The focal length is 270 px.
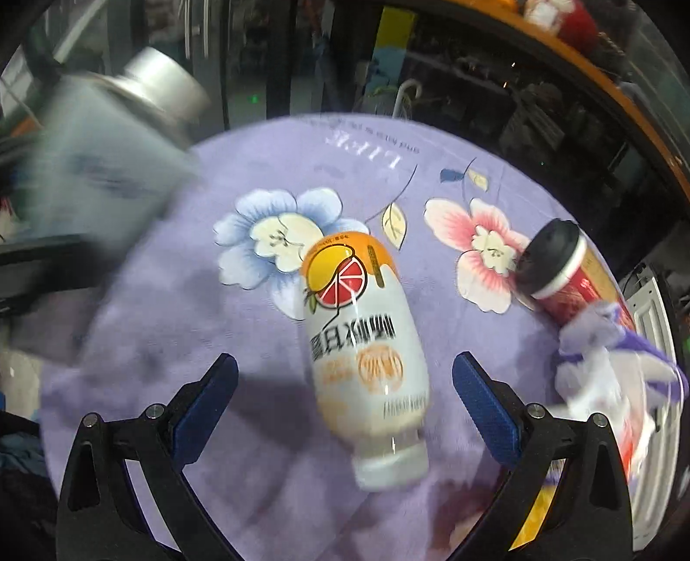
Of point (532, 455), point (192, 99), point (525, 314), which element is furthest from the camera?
point (525, 314)

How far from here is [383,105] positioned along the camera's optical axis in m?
0.710

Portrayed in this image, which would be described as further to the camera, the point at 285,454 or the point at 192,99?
the point at 285,454

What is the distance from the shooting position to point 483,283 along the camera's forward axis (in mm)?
242

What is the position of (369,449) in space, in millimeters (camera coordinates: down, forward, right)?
(84, 115, 12)

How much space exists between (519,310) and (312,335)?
0.214 meters

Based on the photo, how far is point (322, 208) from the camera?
0.866ft

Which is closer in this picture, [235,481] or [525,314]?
[235,481]

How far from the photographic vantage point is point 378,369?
0.415 ft

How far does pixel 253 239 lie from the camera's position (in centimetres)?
23.1

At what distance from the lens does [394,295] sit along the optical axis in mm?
153

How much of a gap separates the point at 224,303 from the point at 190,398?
0.408 ft

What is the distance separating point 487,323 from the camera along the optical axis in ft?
0.712

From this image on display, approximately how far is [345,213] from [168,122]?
8.32 inches

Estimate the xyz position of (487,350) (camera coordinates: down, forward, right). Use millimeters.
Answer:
(61, 202, 123)

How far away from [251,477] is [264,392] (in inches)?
2.43

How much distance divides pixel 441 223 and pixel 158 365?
304 mm

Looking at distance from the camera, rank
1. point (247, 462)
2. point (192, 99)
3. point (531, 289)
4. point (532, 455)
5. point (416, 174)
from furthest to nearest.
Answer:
point (416, 174)
point (531, 289)
point (247, 462)
point (192, 99)
point (532, 455)

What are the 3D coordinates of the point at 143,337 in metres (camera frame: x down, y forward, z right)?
(0.046, 0.165, -0.161)

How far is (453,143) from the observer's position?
0.411 meters

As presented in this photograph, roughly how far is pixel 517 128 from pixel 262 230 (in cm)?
220.2

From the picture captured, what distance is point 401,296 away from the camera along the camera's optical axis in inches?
6.14

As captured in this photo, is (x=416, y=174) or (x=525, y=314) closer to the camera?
(x=525, y=314)
